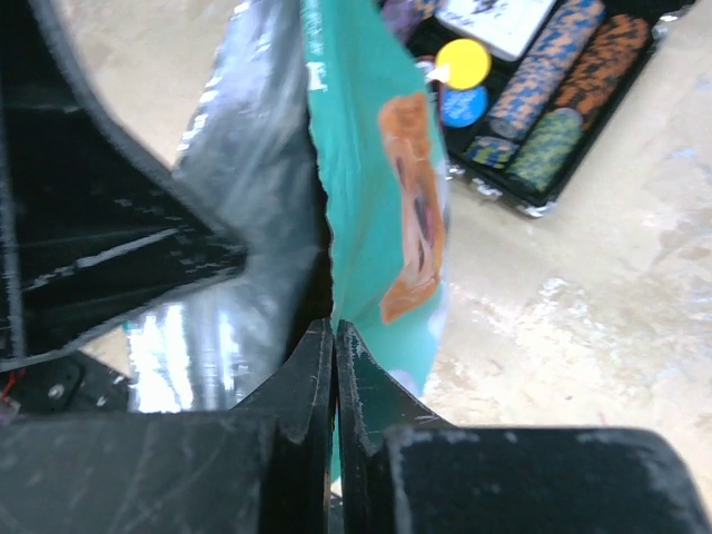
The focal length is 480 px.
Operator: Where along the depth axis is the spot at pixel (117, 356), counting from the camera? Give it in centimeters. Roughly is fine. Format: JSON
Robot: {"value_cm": 51}
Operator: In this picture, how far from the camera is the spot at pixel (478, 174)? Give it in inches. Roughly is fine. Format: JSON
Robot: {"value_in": 18}
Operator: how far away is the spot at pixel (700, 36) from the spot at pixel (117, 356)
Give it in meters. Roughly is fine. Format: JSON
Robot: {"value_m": 0.68}
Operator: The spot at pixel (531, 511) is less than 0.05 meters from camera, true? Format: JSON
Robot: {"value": true}
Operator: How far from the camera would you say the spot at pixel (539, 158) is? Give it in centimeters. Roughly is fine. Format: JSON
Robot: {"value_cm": 44}
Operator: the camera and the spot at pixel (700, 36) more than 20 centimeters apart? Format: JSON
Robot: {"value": true}
